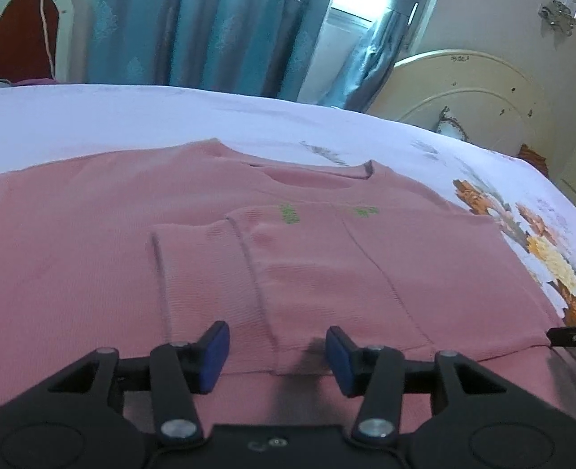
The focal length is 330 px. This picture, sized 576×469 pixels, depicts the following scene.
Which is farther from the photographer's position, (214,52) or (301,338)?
(214,52)

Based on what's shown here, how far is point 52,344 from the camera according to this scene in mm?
115

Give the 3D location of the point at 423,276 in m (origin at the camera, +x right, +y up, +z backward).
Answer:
(0.108, -0.033, -0.247)

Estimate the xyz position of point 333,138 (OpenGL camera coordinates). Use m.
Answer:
(0.061, 0.128, -0.428)

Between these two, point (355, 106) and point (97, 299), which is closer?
point (97, 299)

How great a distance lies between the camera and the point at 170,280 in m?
0.170

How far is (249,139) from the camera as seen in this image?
0.355 meters

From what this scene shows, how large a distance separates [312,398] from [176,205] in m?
0.154

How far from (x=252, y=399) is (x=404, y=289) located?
0.140 meters

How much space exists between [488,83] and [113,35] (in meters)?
1.788

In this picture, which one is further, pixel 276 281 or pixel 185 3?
pixel 185 3

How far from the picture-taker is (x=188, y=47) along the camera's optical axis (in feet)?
3.383

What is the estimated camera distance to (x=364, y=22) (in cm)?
119.0

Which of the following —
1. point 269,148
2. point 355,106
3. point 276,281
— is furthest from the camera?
point 355,106

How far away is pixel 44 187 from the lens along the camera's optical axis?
0.634 feet

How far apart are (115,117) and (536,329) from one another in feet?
1.570

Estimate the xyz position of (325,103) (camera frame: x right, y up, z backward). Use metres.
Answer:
(0.163, 0.561, -1.342)

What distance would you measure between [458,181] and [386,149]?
0.127 metres

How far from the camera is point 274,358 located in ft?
0.499

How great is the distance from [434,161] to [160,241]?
0.451 m

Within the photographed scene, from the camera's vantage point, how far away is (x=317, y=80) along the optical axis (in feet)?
4.249

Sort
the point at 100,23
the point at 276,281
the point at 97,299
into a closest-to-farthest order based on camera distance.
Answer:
1. the point at 97,299
2. the point at 276,281
3. the point at 100,23

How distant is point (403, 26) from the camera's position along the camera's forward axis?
113.7 cm
